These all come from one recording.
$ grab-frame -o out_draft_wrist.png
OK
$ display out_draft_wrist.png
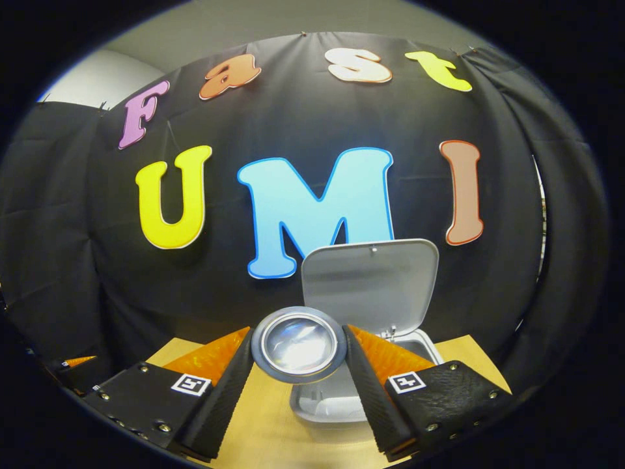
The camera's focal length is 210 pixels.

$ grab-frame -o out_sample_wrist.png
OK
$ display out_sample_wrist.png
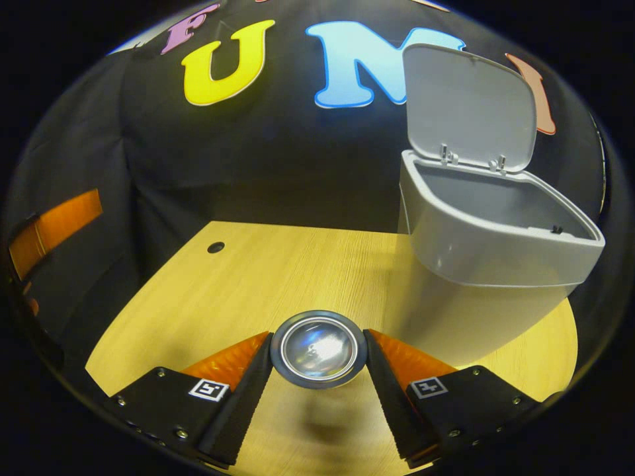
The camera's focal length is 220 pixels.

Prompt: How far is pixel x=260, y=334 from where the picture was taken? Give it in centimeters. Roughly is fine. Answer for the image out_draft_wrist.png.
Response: 11

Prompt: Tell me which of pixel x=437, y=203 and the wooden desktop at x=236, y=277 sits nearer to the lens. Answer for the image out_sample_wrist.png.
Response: pixel x=437, y=203

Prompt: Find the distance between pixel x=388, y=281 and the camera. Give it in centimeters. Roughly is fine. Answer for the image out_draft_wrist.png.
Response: 27

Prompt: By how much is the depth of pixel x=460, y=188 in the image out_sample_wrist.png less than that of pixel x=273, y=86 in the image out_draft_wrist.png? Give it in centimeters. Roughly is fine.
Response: 19

